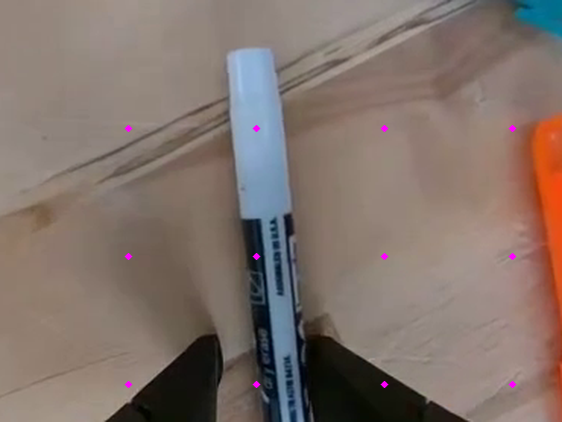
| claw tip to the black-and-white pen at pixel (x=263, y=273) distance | 3 cm |
